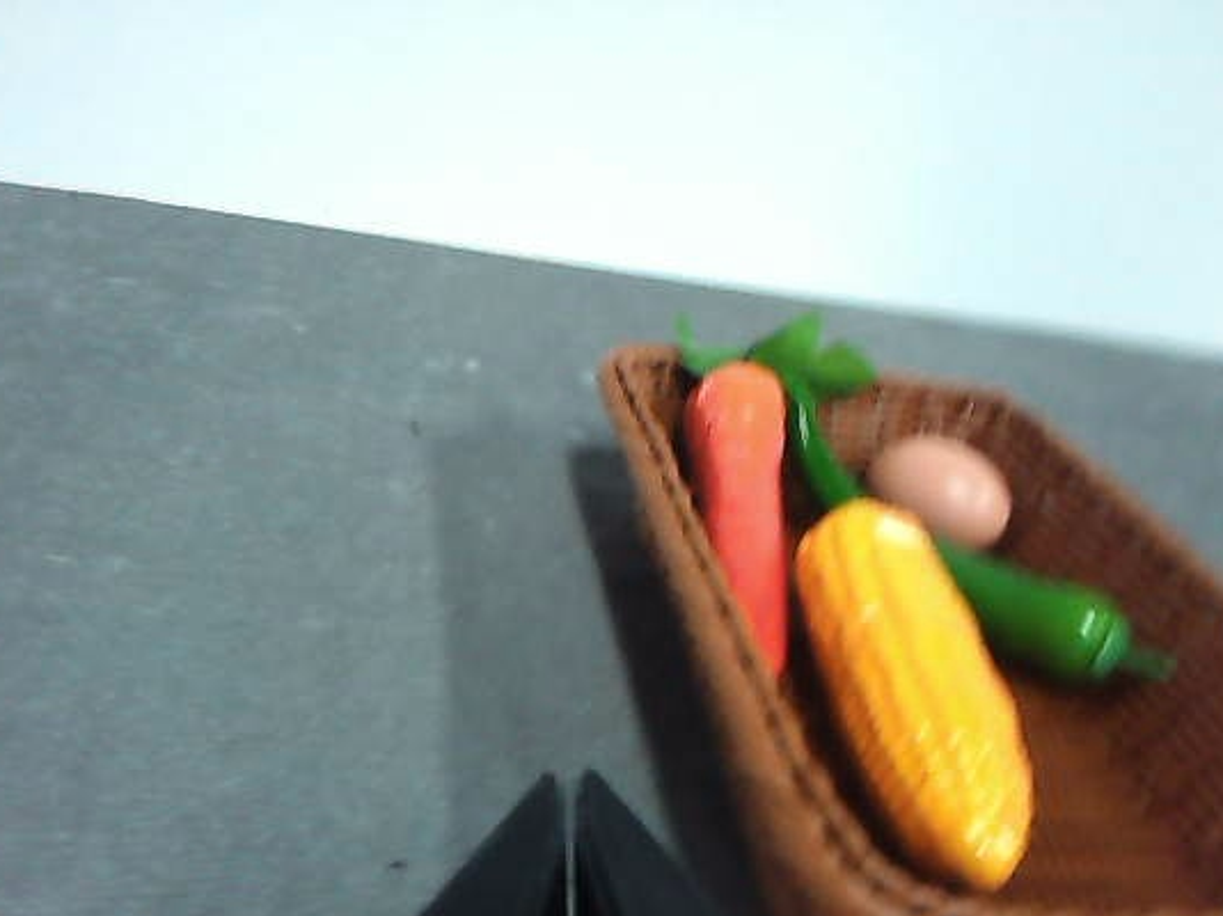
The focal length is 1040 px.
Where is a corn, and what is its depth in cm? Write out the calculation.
Location: (924, 699)
Edges: (844, 730), (992, 663)
Apparent span = sqrt((992 - 844)^2 + (730 - 663)^2) = 162 px
True span: about 4.5 cm
Depth = focal length * true span / apparent span = 1040 * 4.5 / 162 = 28.9 cm
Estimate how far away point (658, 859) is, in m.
0.098
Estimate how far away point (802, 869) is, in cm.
21.1
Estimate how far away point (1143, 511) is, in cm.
38.3
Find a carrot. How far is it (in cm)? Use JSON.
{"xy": [734, 406], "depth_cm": 39.2}
